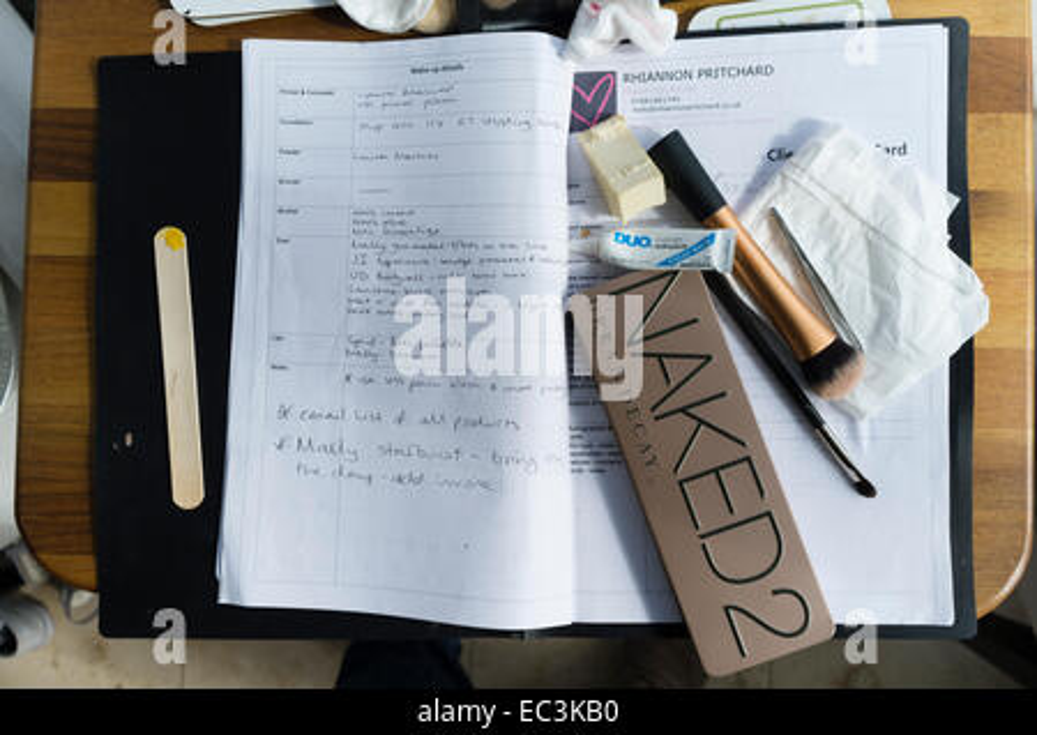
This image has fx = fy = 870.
Question: How far away from the viewer does the printed form page at pixel [740, 155] sit?
Answer: The camera sees the printed form page at pixel [740, 155] at a depth of 444 mm.

Question: Give me the depth of the makeup brush at pixel [763, 277].
Answer: Seen from the camera, the makeup brush at pixel [763, 277] lies at a depth of 435 mm.

Question: Where along the depth axis is the surface at [125, 524], counting from the camera?
Answer: The camera is separated from the surface at [125, 524] by 453 mm.

Question: does the surface at [372, 584] exceed 700 mm in distance from the camera
Answer yes or no.
Answer: No.

Question: Tell me the distance between the camera and the surface at [876, 125].
Answer: Measured from the camera, the surface at [876, 125] is 441 mm away.

Question: Under 1000 mm from the camera, the surface at [623, 44]? Answer yes or no.
Answer: Yes.

